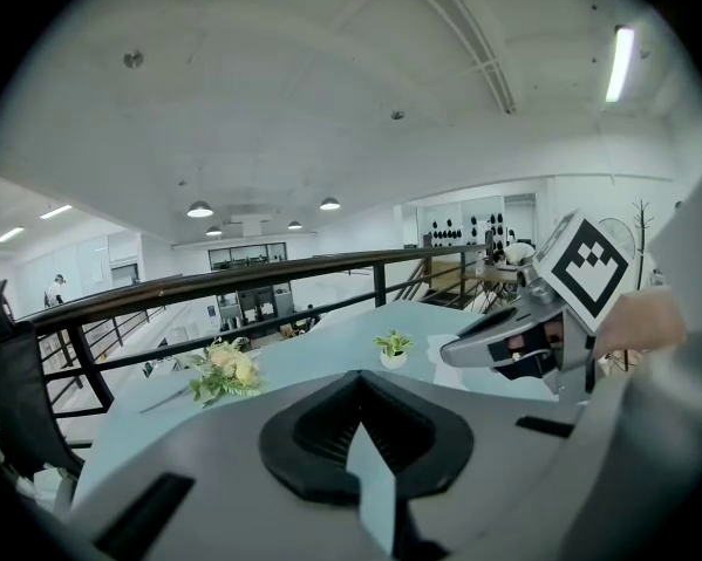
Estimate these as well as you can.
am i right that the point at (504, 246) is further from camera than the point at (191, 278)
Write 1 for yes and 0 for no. 1
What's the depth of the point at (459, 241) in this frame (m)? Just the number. 4.56
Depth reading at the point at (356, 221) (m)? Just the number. 5.31
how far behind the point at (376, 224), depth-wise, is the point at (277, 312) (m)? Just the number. 2.35
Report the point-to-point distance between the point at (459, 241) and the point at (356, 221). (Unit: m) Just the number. 3.13
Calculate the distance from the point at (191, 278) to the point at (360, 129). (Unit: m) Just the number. 3.92
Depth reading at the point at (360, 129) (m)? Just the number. 2.89
